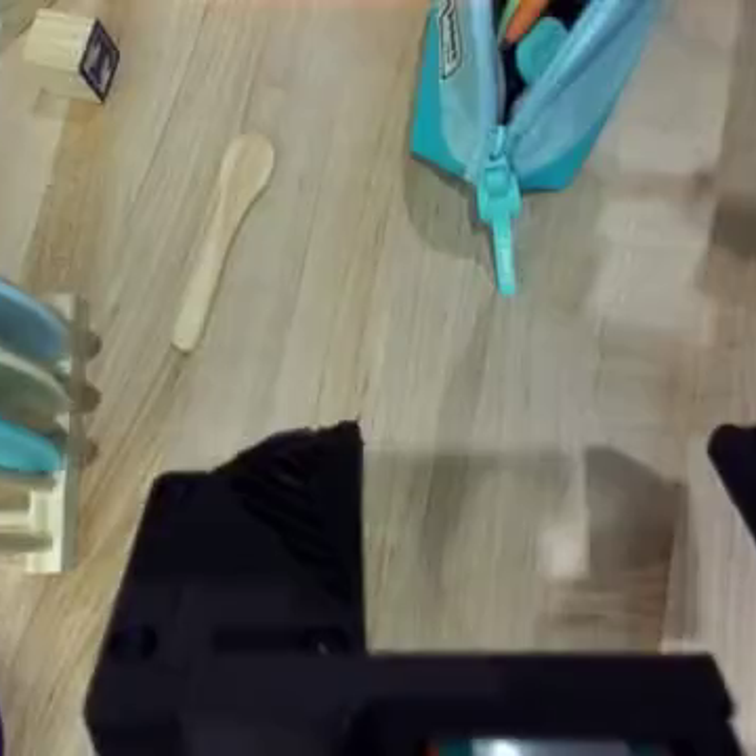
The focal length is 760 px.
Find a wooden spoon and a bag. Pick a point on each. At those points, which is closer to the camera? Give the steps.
Wooden spoon: at (248, 160), depth: about 37.0 cm
Bag: at (513, 148), depth: about 31.3 cm
Compare the depths: 31.3 < 37.0
Closer to the camera: bag
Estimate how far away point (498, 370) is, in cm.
34.6
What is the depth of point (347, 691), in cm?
9.7
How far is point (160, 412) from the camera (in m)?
0.35
